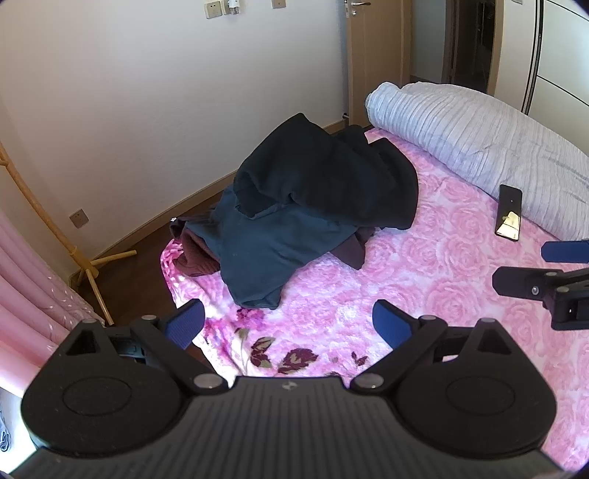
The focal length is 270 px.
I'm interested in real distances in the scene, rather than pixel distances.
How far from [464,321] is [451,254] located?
0.165 metres

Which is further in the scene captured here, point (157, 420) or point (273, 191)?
point (273, 191)

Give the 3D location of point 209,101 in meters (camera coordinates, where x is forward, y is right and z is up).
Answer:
(1.298, -0.447, 0.769)

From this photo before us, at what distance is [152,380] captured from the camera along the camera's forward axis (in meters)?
0.057

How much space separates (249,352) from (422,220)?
1.637 feet

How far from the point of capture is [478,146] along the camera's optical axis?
2.168 feet

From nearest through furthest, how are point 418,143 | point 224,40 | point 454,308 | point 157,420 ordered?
point 157,420
point 454,308
point 418,143
point 224,40

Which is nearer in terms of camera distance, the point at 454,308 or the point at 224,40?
the point at 454,308

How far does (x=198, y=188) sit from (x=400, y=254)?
133.8 centimetres

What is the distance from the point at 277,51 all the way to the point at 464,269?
5.021ft

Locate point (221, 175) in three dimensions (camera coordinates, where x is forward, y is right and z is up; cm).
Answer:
(163.4, -43.8, 41.8)

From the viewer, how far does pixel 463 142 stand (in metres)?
0.674

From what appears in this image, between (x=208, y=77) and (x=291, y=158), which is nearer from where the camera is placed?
(x=291, y=158)

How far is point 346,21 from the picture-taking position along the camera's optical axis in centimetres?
138.7

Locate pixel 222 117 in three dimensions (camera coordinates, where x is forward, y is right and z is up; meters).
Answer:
(1.409, -0.398, 0.712)

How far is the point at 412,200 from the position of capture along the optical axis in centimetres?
63.9

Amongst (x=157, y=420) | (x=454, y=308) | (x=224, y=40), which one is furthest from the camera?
(x=224, y=40)

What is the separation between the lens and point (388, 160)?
719mm

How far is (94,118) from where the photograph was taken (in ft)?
3.064

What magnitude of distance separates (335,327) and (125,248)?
4.664 feet

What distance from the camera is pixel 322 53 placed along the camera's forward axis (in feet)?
5.031

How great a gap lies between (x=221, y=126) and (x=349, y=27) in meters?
1.134

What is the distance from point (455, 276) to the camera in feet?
1.692
